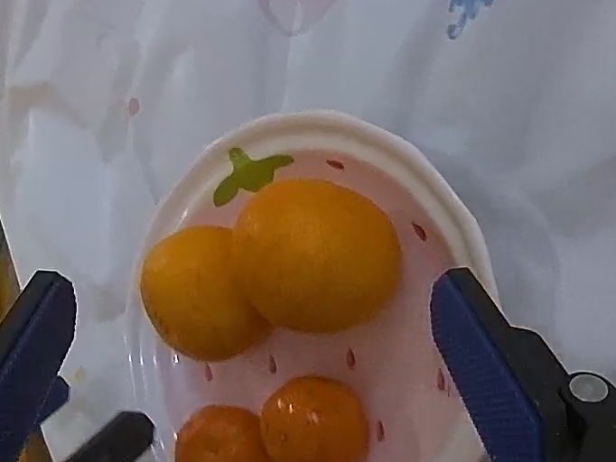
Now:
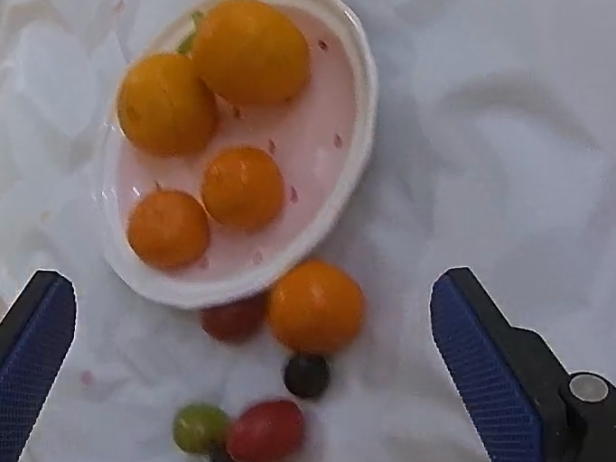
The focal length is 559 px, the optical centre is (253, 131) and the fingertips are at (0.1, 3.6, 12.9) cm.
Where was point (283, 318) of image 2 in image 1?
out of view
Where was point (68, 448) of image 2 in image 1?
out of view
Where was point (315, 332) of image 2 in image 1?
out of view
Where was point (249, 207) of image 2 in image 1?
out of view
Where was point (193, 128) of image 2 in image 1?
[244, 339]
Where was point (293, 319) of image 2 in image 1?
out of view
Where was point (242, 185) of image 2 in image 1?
[312, 439]
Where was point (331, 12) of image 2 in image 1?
[431, 192]
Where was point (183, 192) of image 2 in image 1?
[241, 409]
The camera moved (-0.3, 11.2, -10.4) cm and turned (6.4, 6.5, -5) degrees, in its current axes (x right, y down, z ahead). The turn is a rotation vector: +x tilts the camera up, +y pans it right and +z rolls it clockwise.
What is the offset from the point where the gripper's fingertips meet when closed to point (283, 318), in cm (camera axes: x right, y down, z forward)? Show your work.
In image 1: out of view, so can't triangulate
Depth ≈ 23.1 cm
Right of the camera ≈ 1.3 cm
Down from the camera ≈ 8.1 cm
From the fingertips = (right, down, depth) - fingertips = (1.3, 8.1, 23.1) - (0.1, 3.6, 12.9) = (1.2, 4.5, 10.2) cm
Between the fingers? no
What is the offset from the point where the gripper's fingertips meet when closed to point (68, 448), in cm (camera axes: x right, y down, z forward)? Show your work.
In image 1: out of view, so can't triangulate
Depth ≈ 29.6 cm
Right of the camera ≈ -11.6 cm
Down from the camera ≈ 19.9 cm
From the fingertips = (right, down, depth) - fingertips = (-11.6, 19.9, 29.6) - (0.1, 3.6, 12.9) = (-11.7, 16.3, 16.7) cm
Between the fingers? no
